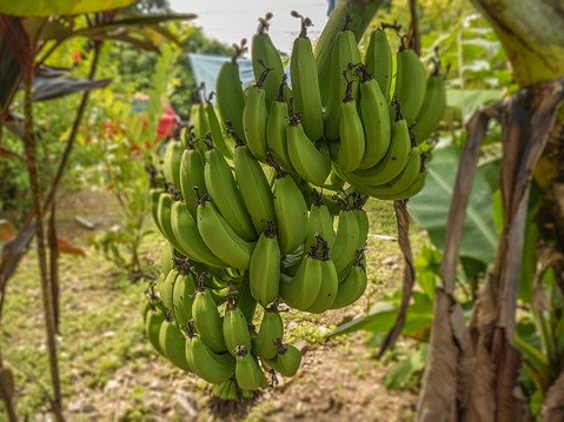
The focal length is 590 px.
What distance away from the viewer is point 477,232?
1520 mm

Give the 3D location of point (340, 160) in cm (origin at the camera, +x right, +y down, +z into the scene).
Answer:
(5, -4, 45)

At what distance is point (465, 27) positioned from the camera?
241 centimetres

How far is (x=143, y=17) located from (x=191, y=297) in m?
0.73

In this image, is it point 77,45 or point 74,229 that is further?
point 74,229

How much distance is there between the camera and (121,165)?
2916 mm

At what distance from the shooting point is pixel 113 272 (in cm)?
293

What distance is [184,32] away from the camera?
3.13 m

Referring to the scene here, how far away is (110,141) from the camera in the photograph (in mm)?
3183

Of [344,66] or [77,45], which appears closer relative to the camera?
[344,66]

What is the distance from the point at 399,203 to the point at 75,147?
3456mm

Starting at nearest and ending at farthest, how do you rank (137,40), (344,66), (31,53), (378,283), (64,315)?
(344,66) → (378,283) → (31,53) → (137,40) → (64,315)

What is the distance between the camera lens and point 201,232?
42 centimetres

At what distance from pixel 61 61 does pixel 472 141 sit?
2.63m

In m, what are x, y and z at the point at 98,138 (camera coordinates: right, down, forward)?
(-1.01, -0.40, 3.22)

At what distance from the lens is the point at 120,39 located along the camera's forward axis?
1282mm

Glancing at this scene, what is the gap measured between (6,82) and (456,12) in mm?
2751

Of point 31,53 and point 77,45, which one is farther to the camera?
point 77,45

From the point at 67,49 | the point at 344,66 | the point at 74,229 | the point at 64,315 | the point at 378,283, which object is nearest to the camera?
the point at 344,66

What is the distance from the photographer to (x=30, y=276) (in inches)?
113

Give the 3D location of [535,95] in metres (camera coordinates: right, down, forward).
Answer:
(0.42, -0.19, 0.97)

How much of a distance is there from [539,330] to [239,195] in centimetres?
121

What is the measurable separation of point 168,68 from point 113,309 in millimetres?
1280
